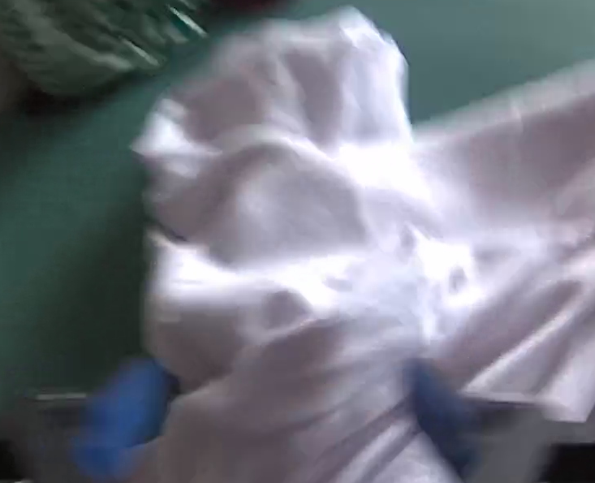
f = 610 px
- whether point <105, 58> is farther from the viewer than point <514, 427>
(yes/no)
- Yes.
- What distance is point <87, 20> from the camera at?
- Maybe 19.1in.
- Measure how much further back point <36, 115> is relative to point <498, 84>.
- by 9.3in
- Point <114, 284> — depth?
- Close to 12.8in.
